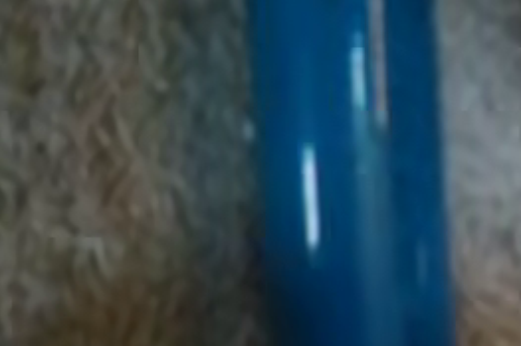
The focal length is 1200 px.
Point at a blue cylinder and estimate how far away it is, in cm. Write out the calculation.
Location: (343, 38)
Edge pixels: (262, 260), (446, 249)
Span in the image = sqrt((446 - 262)**2 + (260 - 249)**2) = 184 px
Actual span ~ 1.7 cm
Distance from the camera = focal length * actual span / span in the image = 1200 * 1.7 / 184 = 11.1 cm
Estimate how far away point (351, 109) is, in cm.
10.5
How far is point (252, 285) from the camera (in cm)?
12.2
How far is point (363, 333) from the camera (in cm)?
10.8
